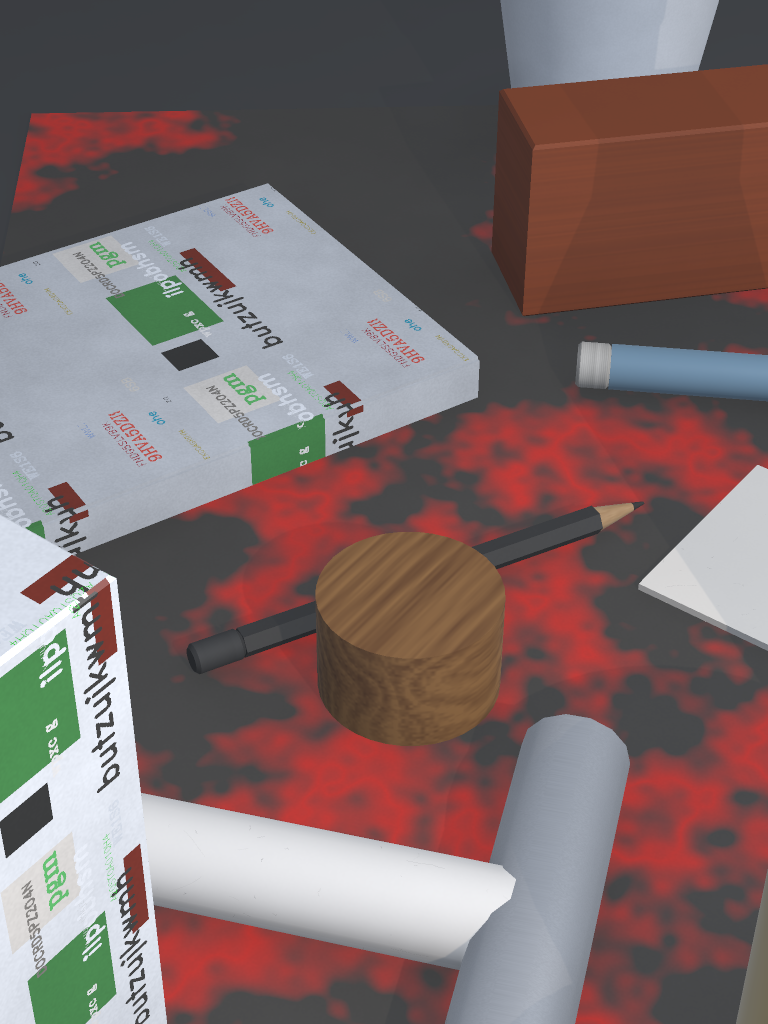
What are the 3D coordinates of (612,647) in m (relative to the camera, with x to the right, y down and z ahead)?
(0.062, 0.037, 0.510)

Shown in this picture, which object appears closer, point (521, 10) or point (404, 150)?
point (521, 10)

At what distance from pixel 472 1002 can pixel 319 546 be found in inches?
7.11

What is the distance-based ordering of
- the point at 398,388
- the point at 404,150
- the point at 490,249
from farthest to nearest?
the point at 404,150
the point at 490,249
the point at 398,388

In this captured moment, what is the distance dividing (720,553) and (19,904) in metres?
0.28

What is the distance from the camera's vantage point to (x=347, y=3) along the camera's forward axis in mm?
833

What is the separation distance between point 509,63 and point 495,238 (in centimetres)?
9.4

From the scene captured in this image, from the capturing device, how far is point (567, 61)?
68.2cm

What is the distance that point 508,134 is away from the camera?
2.040 ft

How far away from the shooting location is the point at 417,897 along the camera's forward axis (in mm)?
414

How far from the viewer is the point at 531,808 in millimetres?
432

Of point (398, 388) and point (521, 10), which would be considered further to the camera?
point (521, 10)

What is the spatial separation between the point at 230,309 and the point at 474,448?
0.315 feet

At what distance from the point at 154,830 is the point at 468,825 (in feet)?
0.27

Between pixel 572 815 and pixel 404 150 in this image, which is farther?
pixel 404 150

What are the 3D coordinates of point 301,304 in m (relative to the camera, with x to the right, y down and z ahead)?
(-0.027, -0.068, 0.613)

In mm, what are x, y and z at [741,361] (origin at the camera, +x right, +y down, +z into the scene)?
(113, -47, 591)

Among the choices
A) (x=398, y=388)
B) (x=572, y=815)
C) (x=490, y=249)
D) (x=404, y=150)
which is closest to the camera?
(x=572, y=815)

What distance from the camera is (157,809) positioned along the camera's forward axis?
43.1cm

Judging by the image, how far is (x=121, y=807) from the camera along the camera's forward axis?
1.043 ft

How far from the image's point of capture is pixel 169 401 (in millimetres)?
571

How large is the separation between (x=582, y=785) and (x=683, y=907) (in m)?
0.04

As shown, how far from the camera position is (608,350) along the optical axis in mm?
595
